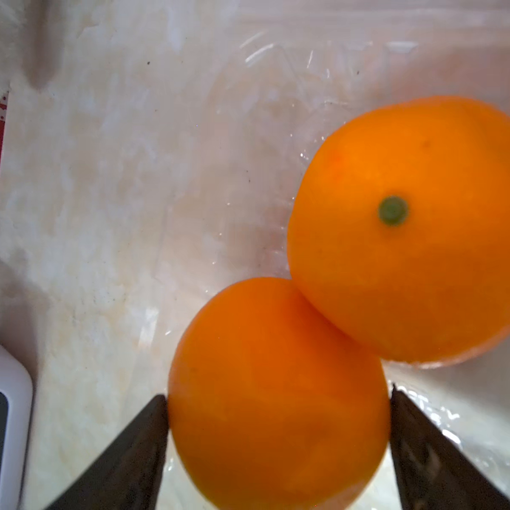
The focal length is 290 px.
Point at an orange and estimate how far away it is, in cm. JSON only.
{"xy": [279, 408], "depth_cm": 7.7}
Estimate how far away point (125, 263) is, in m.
0.198
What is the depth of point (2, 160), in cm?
27.4
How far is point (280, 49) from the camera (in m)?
0.146
